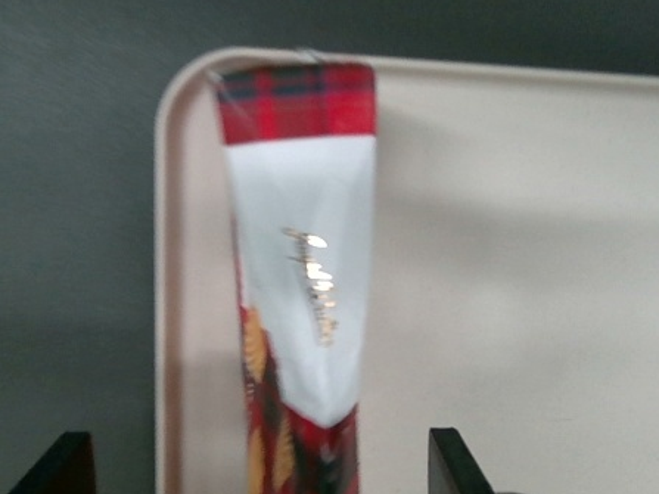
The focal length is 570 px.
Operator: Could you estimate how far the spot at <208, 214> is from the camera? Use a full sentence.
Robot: The range from the camera to the spot at <208, 214> is 247mm.
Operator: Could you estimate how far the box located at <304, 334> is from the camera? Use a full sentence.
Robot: The range from the camera to the box located at <304, 334> is 145mm.
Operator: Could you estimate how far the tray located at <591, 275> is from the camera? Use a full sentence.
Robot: The range from the camera to the tray located at <591, 275> is 277mm.
